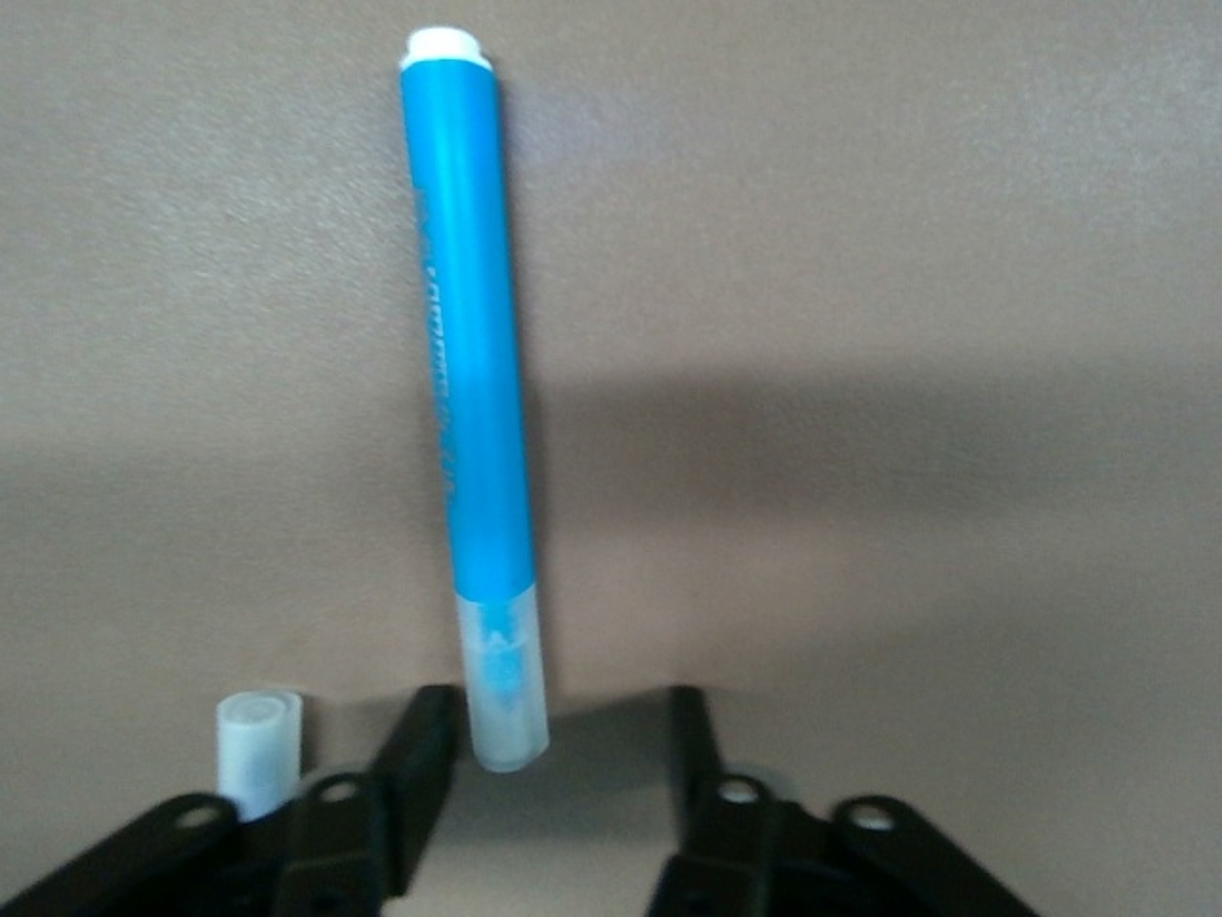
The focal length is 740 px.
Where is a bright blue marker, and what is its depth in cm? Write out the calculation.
Pixel: (468, 384)
Edge pixels: (435, 403), (523, 393)
Size in the image = sqrt((523 - 435)^2 + (403 - 393)^2) = 89 px
True size: about 1.5 cm
Depth = focal length * true size / size in the image = 740 * 1.5 / 89 = 12.5 cm
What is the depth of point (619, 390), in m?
0.140
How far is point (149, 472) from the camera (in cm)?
14.2
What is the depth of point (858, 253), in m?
0.136
